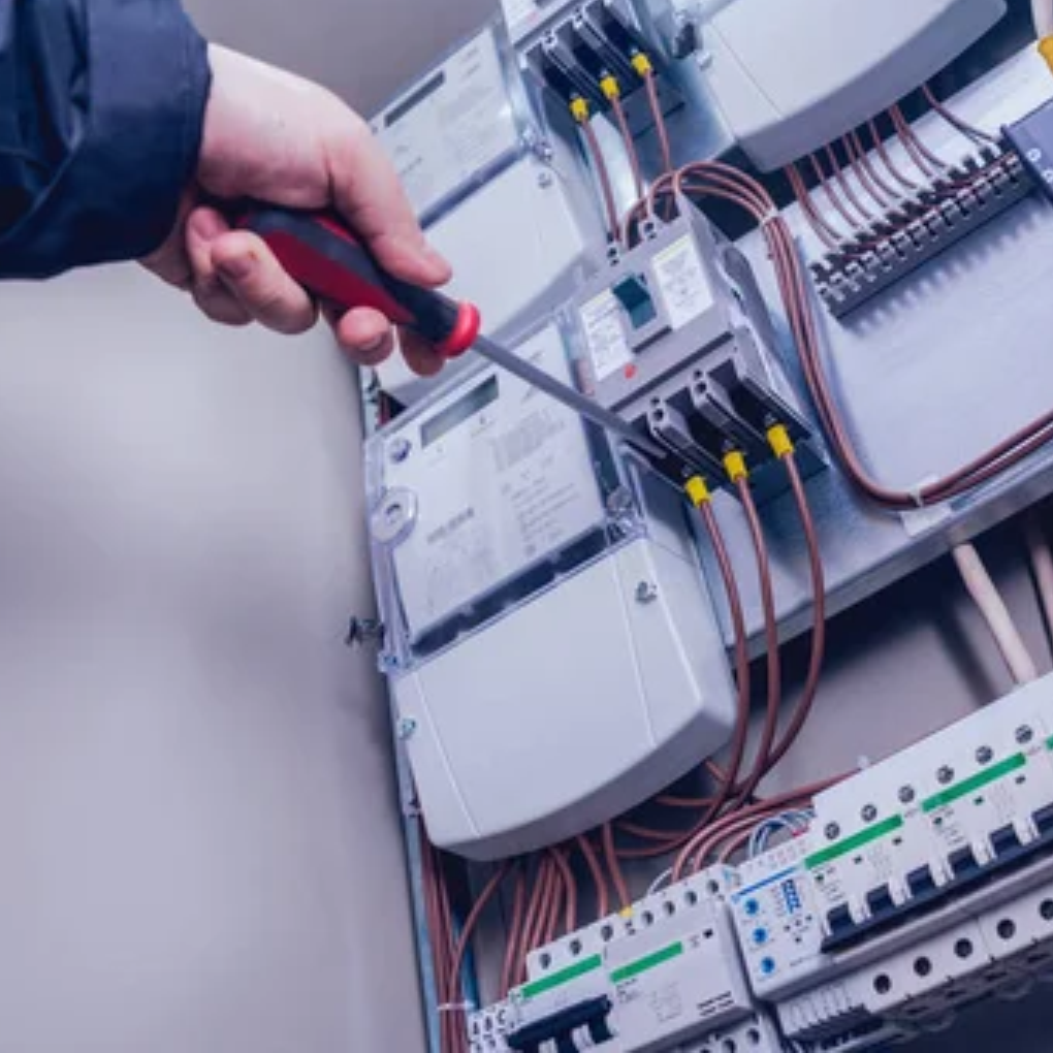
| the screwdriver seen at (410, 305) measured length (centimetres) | 19.5 |
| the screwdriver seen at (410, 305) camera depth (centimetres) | 57.2 |
